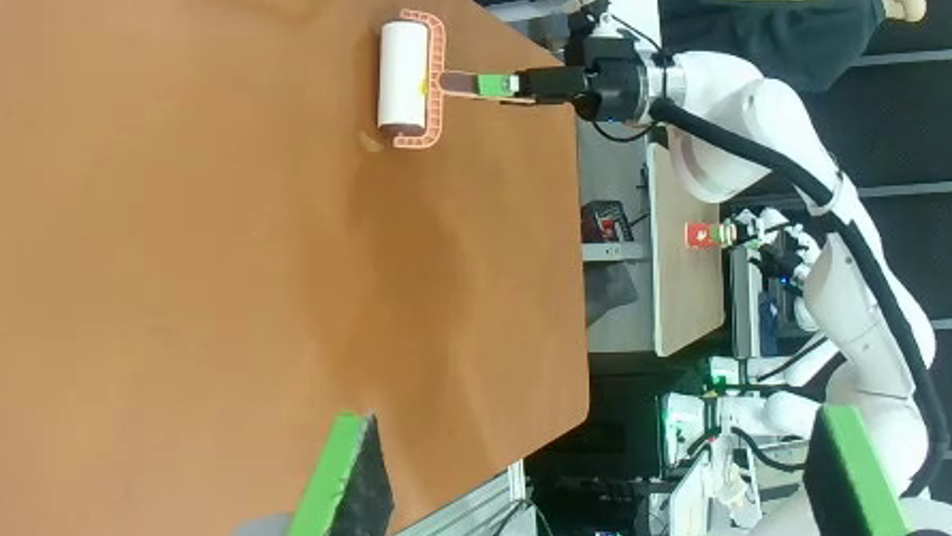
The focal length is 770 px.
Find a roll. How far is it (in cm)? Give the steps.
Position in the image: (402, 107)
Edges: (403, 22), (403, 135)
Size in pixels = 135 - 22 = 113 px
Physical size ≈ 10.9 cm
Distance from the camera = focal length * physical size / size in pixels = 770 * 10.9 / 113 = 74.3 cm
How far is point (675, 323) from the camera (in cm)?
218.9
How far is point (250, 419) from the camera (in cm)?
51.0
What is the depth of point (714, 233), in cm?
254.7
